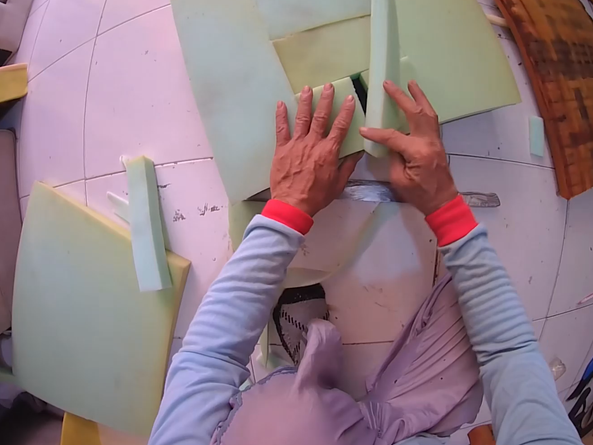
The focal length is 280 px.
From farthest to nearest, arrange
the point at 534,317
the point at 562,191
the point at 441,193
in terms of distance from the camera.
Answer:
the point at 534,317 → the point at 562,191 → the point at 441,193

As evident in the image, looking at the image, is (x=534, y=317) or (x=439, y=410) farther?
(x=534, y=317)

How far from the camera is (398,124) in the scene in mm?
342

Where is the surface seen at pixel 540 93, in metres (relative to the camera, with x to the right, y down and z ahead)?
(0.517, -0.296, 0.373)

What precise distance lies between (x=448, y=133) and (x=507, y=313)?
1.141 feet

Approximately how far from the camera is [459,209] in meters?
0.305

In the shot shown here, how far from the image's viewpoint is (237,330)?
0.313 meters

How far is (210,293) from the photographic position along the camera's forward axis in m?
0.334

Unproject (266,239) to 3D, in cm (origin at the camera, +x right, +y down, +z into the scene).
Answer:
(-3.8, 2.1, 34.9)

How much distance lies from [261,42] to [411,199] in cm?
32.3

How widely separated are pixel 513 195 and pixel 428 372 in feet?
1.348

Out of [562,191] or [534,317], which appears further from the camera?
[534,317]

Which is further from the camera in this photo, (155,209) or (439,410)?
(155,209)

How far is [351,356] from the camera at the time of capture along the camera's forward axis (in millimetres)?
554

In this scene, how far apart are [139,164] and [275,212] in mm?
327

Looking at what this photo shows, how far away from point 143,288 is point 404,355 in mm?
506

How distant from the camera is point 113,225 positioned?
0.516m

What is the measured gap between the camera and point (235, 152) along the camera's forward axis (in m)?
0.387

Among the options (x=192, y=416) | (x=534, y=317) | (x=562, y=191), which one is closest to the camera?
(x=192, y=416)

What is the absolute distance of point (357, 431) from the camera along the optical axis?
0.593 ft

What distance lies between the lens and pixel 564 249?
0.460 m

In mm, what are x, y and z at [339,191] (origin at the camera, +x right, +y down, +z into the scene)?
(60, -44, 387)

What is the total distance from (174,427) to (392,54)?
0.486 m
